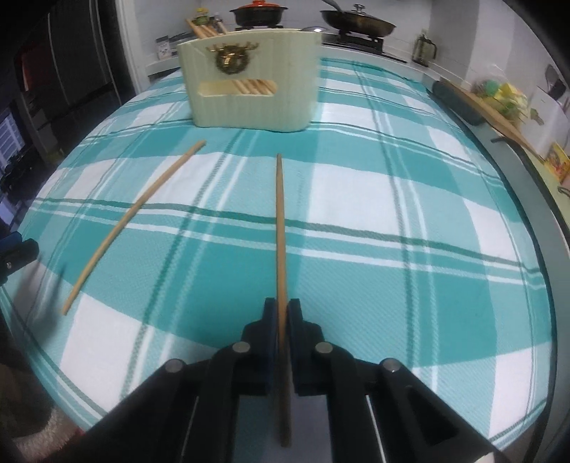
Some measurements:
Query: The surface at (312, 250): less than 0.087 m from camera? Reply YES or NO.
Result: NO
Query: The surface at (309, 179): less than 0.46 m from camera? Reply YES or NO.
Result: YES
Query: The surface at (261, 98): less than 0.09 m from camera? Reply YES or NO.
Result: NO
Query: The surface at (455, 218): less than 0.12 m from camera? Reply YES or NO.
Result: NO
Query: The surface at (146, 151): less than 0.44 m from camera? Reply YES or NO.
Result: YES
Query: The surface at (441, 127): less than 0.2 m from camera? Reply YES or NO.
Result: NO
